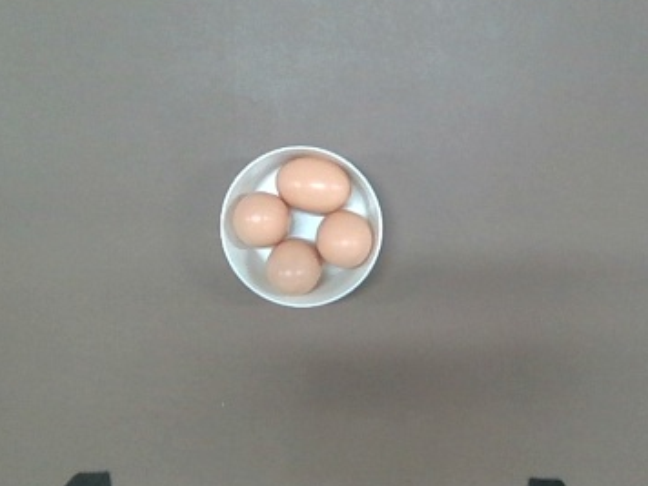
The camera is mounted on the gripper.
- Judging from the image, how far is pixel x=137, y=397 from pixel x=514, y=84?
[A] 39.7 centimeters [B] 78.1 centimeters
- A
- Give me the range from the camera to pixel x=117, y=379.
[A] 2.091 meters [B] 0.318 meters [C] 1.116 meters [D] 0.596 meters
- D
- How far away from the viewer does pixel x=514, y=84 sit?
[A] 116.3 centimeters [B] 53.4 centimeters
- B
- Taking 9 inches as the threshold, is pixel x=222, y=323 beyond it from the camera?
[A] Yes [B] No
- A
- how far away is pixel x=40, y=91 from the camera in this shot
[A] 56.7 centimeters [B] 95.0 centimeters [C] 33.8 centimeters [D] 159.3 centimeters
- A
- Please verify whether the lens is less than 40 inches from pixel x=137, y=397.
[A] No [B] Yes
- B
